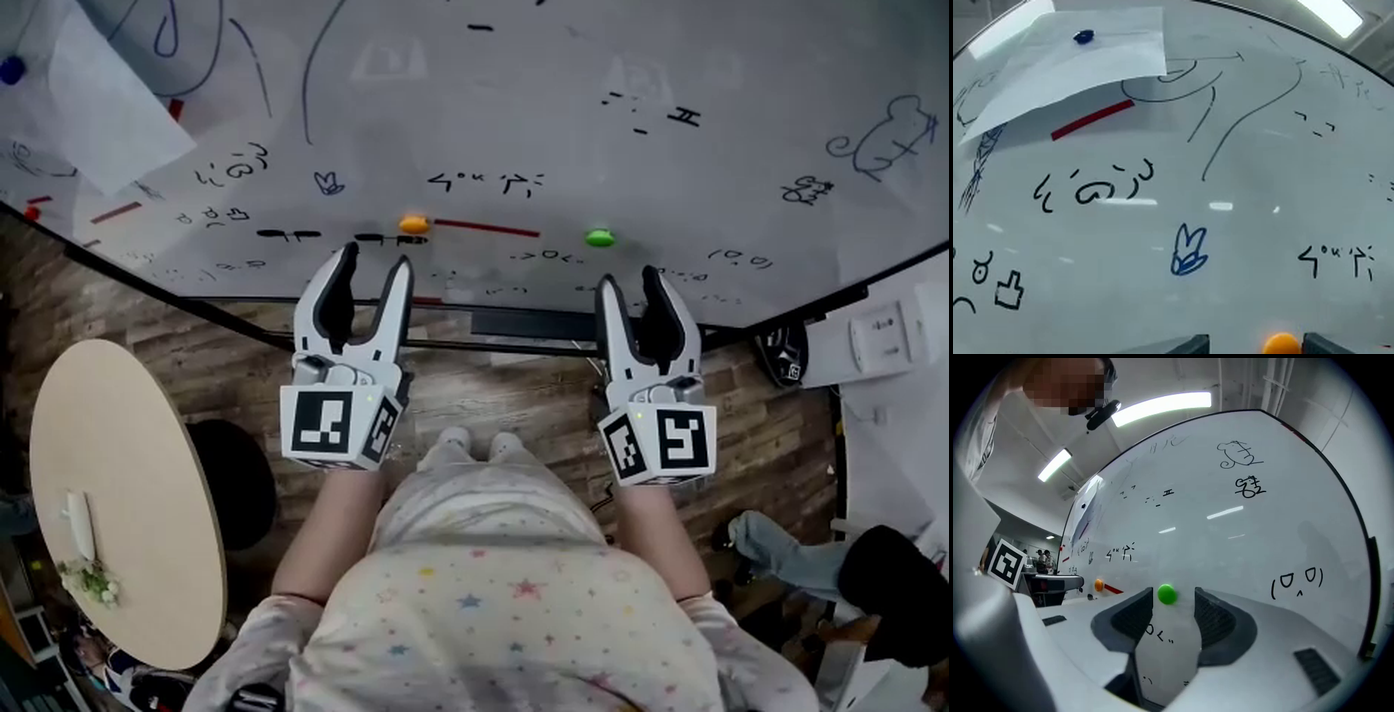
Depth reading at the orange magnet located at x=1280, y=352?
approximately 9.3 centimetres

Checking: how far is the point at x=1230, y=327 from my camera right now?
approximately 11.2 centimetres

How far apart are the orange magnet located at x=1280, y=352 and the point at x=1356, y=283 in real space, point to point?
approximately 9.8 centimetres

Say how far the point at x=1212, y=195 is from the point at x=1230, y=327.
approximately 10.0 centimetres

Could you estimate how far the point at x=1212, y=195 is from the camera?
approximately 16.7 centimetres

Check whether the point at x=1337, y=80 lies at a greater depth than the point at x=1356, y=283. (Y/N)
Y

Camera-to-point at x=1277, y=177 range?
approximately 17.7 centimetres

